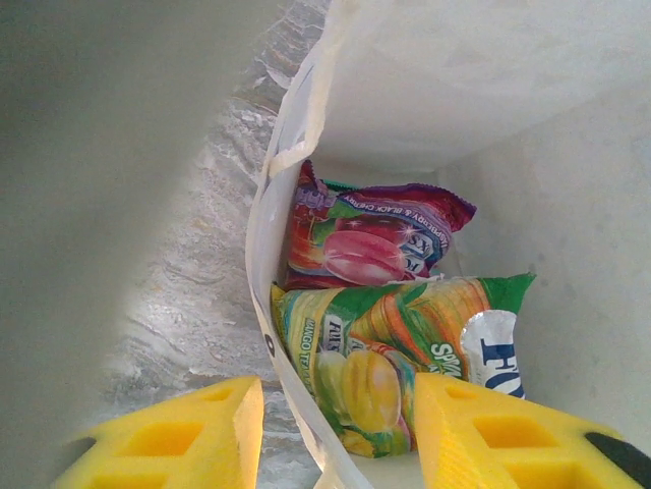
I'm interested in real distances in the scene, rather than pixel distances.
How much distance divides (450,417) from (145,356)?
308 mm

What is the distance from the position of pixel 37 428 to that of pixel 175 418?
0.32 metres

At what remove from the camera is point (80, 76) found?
0.32 m

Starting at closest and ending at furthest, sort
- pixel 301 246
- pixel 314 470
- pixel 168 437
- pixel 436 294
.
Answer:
pixel 168 437
pixel 436 294
pixel 301 246
pixel 314 470

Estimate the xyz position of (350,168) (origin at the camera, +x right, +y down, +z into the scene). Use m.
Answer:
(0.018, -0.067, 0.352)

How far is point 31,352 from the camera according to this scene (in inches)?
11.79

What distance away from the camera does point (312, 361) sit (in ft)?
0.71

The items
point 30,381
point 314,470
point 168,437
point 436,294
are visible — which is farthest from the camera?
point 314,470

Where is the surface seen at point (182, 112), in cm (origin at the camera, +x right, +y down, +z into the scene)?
(-12.7, -11.4, 34.1)

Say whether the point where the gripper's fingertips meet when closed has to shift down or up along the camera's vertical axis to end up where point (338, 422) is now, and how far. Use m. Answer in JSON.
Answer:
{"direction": "down", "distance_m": 0.062}

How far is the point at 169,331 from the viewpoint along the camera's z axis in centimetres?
32.5

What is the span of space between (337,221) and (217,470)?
0.20m

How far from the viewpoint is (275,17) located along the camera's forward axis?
36.9cm

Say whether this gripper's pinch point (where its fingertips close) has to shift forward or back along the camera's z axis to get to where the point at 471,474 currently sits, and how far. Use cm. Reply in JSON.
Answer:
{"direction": "back", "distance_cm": 3.7}

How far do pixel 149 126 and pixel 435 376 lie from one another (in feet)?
1.08

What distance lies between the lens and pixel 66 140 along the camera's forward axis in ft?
1.04

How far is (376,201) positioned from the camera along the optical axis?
0.842 feet

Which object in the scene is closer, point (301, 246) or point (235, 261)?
point (301, 246)

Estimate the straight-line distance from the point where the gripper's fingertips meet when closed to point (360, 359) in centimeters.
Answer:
11.9

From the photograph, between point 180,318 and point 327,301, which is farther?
point 180,318

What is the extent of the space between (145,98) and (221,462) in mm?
344

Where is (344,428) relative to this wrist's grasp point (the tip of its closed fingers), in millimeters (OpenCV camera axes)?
(6, 65, 125)

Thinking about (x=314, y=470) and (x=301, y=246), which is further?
(x=314, y=470)

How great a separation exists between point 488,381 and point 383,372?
51 mm

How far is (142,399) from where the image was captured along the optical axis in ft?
1.04

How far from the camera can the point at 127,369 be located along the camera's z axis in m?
0.32

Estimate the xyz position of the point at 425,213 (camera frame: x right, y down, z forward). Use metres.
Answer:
(0.058, -0.019, 0.243)
